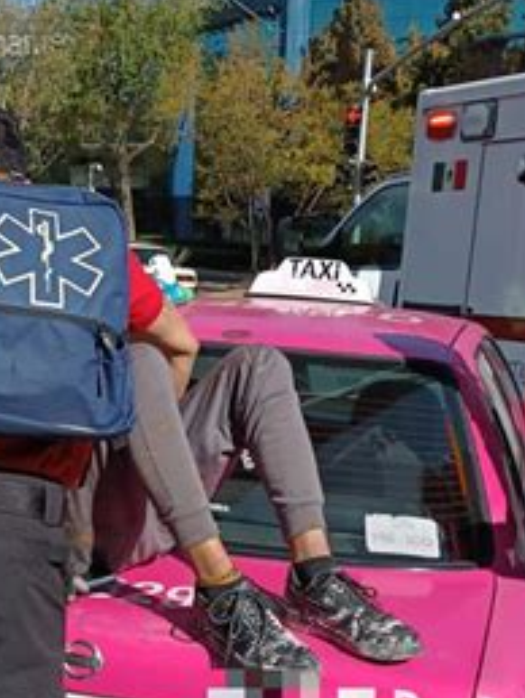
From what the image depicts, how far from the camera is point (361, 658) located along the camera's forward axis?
2269 millimetres

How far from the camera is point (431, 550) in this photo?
280cm

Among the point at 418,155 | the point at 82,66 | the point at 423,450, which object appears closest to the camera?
the point at 423,450

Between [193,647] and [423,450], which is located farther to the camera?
[423,450]

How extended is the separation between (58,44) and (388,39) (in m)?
10.5

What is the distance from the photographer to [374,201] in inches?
435

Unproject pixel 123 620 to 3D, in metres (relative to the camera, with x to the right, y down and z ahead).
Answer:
(-0.27, 0.53, 2.35)

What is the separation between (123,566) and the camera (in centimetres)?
268

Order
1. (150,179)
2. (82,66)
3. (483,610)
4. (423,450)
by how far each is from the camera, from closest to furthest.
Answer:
1. (483,610)
2. (423,450)
3. (82,66)
4. (150,179)

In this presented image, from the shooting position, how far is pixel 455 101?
8.59 m

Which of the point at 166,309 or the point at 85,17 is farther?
the point at 85,17

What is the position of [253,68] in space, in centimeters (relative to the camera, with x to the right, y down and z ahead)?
(-35, -807, 3726)

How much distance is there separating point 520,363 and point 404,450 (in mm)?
4962

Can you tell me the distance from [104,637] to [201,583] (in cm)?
22

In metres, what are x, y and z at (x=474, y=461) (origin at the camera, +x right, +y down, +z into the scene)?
(0.51, 0.28, 3.06)

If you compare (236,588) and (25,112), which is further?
(25,112)

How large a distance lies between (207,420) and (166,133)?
121 ft

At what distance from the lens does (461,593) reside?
260 centimetres

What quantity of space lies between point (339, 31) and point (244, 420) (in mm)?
39731

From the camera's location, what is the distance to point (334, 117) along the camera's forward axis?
3750 cm

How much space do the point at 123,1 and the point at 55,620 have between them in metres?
36.3

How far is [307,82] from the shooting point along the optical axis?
4037 centimetres

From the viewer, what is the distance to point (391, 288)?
35.2 feet
